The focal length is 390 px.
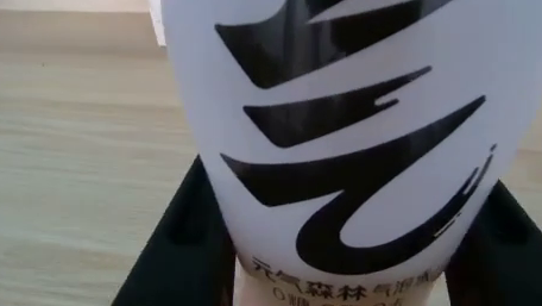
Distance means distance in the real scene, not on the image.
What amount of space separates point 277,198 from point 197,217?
0.027 m

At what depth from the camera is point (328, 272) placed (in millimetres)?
75

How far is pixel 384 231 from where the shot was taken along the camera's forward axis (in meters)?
0.068

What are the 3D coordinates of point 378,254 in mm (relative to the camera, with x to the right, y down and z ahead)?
(20, 19, 72)

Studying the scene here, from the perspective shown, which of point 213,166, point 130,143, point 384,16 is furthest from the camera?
point 130,143

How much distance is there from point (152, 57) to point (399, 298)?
14.87 inches

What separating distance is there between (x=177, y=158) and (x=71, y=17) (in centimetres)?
38.4

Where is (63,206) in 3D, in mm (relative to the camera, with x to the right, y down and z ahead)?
(-124, 32, 246)

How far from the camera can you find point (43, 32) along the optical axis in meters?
0.497

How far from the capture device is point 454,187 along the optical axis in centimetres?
6.6

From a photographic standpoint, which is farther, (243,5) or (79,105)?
(79,105)

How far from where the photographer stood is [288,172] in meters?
0.064

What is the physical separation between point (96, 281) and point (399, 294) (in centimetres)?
16.8

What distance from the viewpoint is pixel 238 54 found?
0.057m

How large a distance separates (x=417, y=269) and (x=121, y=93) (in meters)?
0.325

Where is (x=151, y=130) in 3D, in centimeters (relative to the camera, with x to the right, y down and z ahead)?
(-8.8, -1.7, 29.9)

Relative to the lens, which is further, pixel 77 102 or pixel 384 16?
pixel 77 102

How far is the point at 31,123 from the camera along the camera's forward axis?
0.331 meters

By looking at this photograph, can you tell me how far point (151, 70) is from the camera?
380 mm

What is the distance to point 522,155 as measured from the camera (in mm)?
244

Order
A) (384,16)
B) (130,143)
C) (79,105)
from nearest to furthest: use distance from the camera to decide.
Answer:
(384,16), (130,143), (79,105)

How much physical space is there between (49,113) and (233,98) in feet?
1.088

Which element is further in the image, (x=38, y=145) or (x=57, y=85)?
(x=57, y=85)
